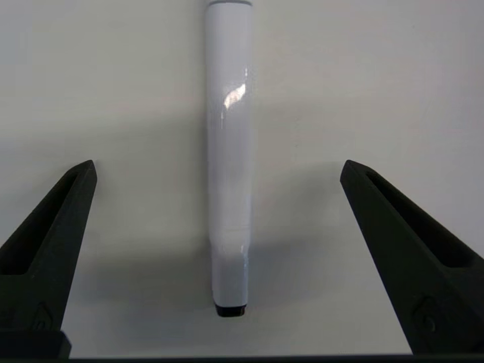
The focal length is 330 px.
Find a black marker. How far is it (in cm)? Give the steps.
Pixel: (229, 150)
Edge pixels: (207, 158), (251, 158)
Size in pixels = 251 - 207 = 44 px
Actual size ≈ 1.8 cm
Distance from the camera = focal length * actual size / size in pixels = 330 * 1.8 / 44 = 13.5 cm
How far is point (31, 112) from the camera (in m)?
0.129
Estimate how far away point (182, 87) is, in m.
0.133
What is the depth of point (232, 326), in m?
0.146
